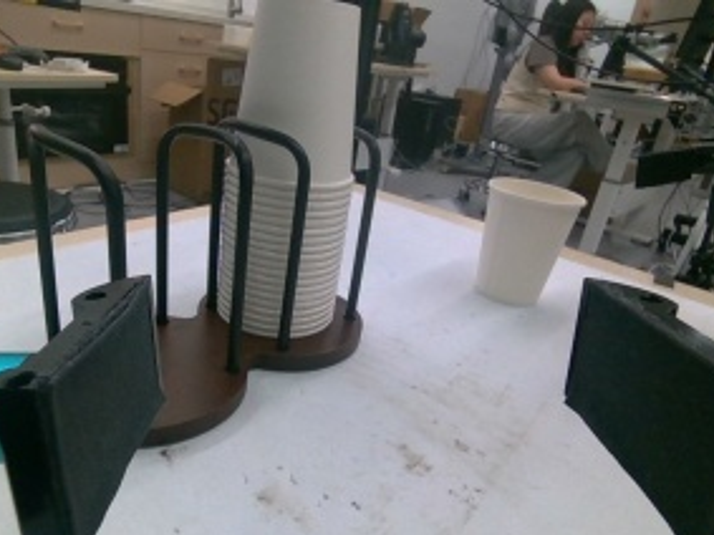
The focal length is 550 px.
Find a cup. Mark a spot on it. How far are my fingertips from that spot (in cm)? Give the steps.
Where the fingertips would meet: pixel (362, 339), depth ≈ 11.4 cm
Cup: pixel (533, 208), depth ≈ 41.2 cm
Ahead = object depth - fingertip depth = 41.2 - 11.4 = 29.8 cm
Right of the fingertips ≈ 15.5 cm
Down from the fingertips ≈ -7.9 cm
Straight-line distance = sqrt(ahead^2 + right^2 + down^2) = sqrt(29.8^2 + 15.5^2 + (-7.9)^2) = 34.5 cm
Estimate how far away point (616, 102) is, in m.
1.604
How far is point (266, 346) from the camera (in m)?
0.319
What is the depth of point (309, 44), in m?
0.271
